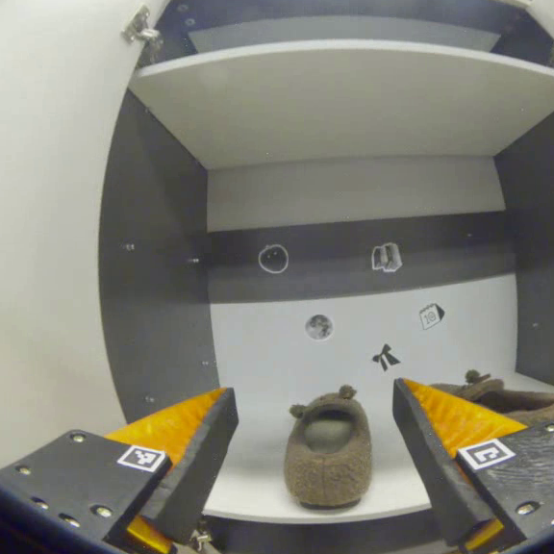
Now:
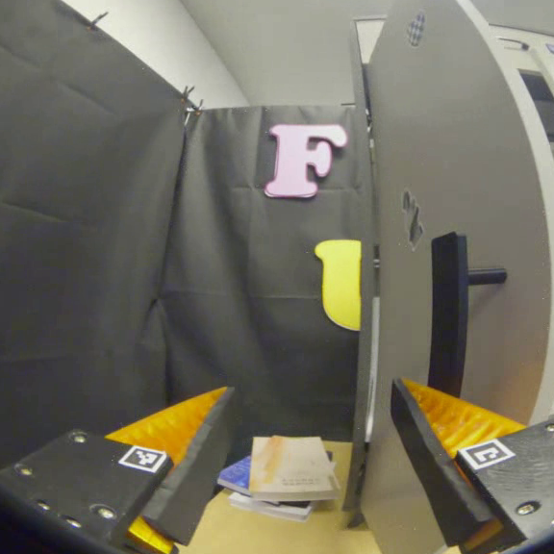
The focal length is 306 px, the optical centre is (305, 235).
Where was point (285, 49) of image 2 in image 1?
hidden
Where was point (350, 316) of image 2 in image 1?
hidden
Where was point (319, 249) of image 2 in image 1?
hidden
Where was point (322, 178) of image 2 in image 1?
hidden
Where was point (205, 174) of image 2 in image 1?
hidden
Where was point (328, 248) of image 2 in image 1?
hidden
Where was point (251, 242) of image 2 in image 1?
hidden
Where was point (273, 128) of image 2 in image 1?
hidden
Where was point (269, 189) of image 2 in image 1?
hidden
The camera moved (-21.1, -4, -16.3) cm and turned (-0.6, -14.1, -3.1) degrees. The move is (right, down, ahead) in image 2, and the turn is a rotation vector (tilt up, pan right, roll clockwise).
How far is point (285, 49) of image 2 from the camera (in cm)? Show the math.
In image 1: hidden, so can't triangulate
Estimated depth ≈ 212.7 cm
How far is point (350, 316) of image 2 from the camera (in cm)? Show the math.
In image 1: hidden, so can't triangulate
Estimated depth ≈ 97.0 cm
